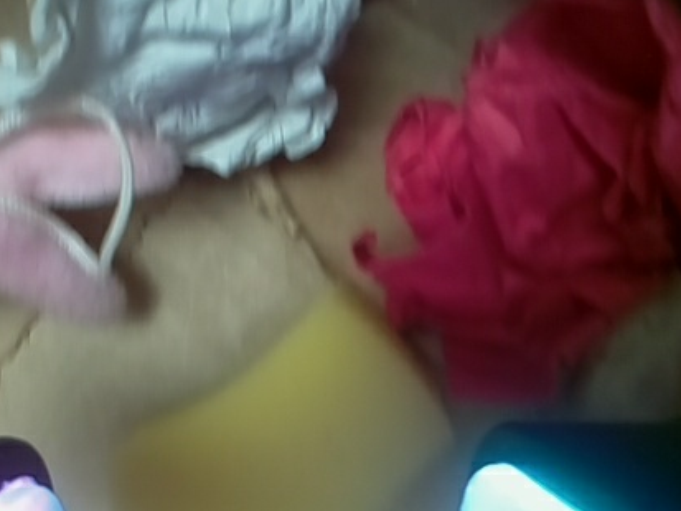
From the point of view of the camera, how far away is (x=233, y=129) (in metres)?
0.090

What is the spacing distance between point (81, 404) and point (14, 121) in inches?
2.39

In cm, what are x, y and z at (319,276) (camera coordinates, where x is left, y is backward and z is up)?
(0.4, -11.3, -0.4)

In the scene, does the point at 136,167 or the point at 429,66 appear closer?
the point at 136,167

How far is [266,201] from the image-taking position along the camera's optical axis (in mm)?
112

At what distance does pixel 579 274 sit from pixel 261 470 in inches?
2.14

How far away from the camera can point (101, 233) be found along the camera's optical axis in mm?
89

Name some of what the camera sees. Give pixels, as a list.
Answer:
- sponge (274, 501)

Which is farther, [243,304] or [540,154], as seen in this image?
[243,304]

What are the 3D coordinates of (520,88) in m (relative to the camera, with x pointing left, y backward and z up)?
(-0.023, -0.075, 0.022)

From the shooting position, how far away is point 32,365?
0.339 ft

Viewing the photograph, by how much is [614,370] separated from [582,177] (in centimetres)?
4.7

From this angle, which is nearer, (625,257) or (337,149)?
(625,257)

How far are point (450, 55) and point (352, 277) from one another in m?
0.053

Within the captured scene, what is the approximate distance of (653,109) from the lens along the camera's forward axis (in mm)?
72

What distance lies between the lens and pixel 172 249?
0.109 metres

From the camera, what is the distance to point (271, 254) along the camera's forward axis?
11.2cm

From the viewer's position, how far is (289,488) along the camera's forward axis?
7.7cm
